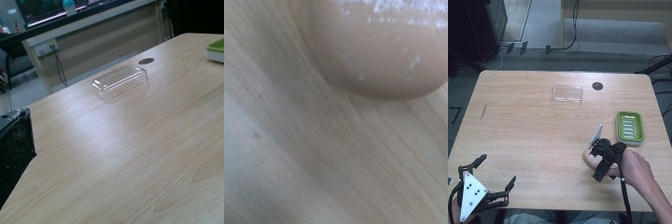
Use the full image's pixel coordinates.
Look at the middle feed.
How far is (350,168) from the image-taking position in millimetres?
146

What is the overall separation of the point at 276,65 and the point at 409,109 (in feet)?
0.187

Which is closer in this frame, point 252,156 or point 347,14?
point 347,14

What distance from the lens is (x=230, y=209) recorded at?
15.4 centimetres

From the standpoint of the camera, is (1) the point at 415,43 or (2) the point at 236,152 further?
(2) the point at 236,152

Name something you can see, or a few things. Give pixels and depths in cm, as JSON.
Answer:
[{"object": "soap bar", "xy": [406, 11], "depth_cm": 8.2}]

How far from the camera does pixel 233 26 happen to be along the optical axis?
0.410 ft

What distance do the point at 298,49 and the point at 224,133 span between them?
0.162 feet

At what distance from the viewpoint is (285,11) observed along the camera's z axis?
0.123 metres

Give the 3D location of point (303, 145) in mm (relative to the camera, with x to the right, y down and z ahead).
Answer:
(-14, 15, 142)

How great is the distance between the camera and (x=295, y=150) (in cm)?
14.3

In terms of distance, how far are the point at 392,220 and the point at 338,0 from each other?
0.107m

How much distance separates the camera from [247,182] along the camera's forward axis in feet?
0.488

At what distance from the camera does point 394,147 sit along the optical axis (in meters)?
0.143

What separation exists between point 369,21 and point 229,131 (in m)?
0.082

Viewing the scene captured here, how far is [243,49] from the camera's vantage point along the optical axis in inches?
5.04

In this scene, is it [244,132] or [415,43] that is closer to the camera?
[415,43]

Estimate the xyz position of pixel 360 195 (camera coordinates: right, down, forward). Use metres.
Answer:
(0.011, 0.039, 0.151)
